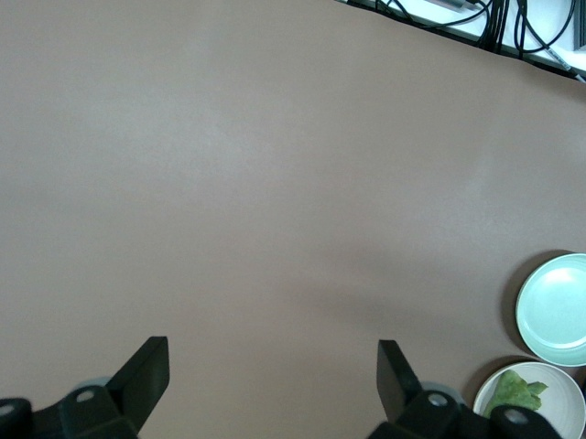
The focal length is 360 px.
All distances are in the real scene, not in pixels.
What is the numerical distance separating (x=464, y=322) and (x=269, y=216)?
39.2 centimetres

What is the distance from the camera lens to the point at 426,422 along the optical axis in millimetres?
95

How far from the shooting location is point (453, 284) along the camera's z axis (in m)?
0.62

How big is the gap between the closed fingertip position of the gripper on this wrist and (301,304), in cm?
46.2

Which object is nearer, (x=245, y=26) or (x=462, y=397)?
(x=245, y=26)

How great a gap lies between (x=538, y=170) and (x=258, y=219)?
0.49 meters

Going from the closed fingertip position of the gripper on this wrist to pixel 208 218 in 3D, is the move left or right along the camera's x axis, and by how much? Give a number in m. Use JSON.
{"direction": "left", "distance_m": 0.139}

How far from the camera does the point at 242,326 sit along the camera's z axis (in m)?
0.62

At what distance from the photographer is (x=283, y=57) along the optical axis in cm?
58.7

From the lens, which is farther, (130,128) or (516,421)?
(130,128)

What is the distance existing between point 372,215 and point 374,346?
9.13 inches

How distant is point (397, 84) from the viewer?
0.59 m

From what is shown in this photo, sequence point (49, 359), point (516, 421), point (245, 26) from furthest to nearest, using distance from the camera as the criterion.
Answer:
point (49, 359) → point (245, 26) → point (516, 421)

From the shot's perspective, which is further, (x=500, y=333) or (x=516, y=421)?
(x=500, y=333)

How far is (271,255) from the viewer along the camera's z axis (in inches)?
24.09

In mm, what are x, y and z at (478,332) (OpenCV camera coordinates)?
(324, 194, 626)

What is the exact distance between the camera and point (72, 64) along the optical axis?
584 mm

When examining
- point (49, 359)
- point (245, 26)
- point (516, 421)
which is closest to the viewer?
point (516, 421)

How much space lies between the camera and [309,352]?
2.051 ft

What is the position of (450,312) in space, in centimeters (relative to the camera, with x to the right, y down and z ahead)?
(27.3, 15.7, 62.3)

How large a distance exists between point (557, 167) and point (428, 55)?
11.58 inches

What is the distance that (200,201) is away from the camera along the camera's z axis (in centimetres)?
60.4

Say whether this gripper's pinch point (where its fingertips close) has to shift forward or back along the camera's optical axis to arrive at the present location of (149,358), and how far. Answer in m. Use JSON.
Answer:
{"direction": "back", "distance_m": 0.031}

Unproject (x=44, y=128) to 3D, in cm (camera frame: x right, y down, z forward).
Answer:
(-42.3, -16.0, 59.1)

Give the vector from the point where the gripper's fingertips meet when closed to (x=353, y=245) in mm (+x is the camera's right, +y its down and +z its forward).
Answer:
(110, -24, 448)

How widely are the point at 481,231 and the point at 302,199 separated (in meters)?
0.32

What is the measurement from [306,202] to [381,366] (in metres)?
0.47
